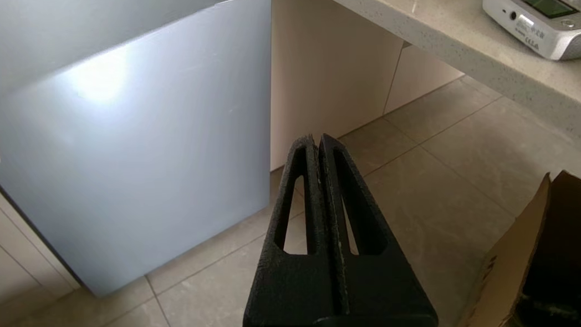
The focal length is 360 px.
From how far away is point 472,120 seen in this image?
70.39 inches

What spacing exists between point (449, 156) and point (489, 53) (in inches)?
46.97

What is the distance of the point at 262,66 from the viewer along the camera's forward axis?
878 millimetres

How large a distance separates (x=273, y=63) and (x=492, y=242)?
101.7 cm

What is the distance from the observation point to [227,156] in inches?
39.69

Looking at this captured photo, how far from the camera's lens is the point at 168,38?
0.684 meters

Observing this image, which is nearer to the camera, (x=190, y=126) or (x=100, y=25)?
(x=100, y=25)

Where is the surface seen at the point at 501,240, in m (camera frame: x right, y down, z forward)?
(0.682, 0.249, 1.160)

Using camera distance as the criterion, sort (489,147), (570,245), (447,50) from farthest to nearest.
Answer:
(489,147)
(570,245)
(447,50)

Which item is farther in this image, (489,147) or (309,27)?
(489,147)

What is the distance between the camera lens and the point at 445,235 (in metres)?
1.319

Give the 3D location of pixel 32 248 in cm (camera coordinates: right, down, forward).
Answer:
(-66.5, 21.8, 90.8)

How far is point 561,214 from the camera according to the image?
107.0 cm

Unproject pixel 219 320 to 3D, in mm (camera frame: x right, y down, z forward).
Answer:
(-213, 468, 1073)

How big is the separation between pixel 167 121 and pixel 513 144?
1595 mm

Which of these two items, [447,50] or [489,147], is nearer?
[447,50]

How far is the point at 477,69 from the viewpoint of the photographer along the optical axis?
0.511m

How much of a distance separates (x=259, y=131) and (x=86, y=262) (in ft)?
1.894

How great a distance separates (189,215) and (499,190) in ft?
4.065

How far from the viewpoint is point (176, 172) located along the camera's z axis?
92.1cm

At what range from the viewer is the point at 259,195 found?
4.077 ft

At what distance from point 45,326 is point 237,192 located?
678 millimetres

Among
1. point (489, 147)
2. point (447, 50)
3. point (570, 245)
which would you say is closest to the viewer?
point (447, 50)
